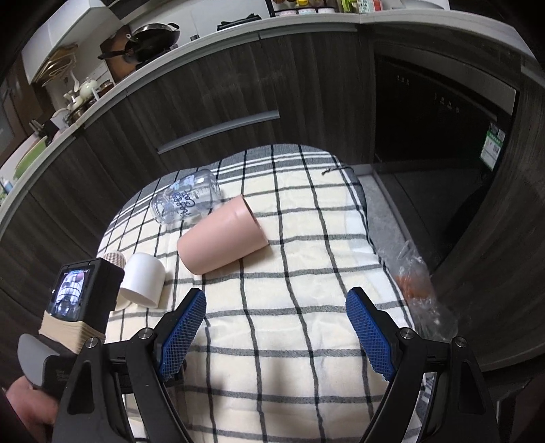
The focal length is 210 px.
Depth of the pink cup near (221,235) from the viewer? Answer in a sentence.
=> The z-distance from the camera to the pink cup near (221,235) is 239 mm.
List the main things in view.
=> Pink cylinder, clear container, white cup, checked cloth, gripper jaws, plastic bag, dark cabinets, countertop, dark pan
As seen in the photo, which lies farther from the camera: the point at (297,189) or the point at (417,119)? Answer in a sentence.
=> Of the pair the point at (297,189) and the point at (417,119), the one farther out is the point at (417,119).
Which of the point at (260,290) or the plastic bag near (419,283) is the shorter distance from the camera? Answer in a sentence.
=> Out of the point at (260,290) and the plastic bag near (419,283), closest to the camera is the point at (260,290).
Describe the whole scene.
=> A gripper with two dark, blue-padded jaws reaches over a table covered with a white and black checked cloth in a kitchen. A pink cylinder, a clear container and a white cup lie on the cloth. Dark wood-grain cabinets with a pale countertop curve around behind the table.
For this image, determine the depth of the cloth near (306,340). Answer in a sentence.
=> The cloth near (306,340) lies at roughly 199 mm from the camera.
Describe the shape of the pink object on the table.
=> It is roughly cylindrical and lies on its side.
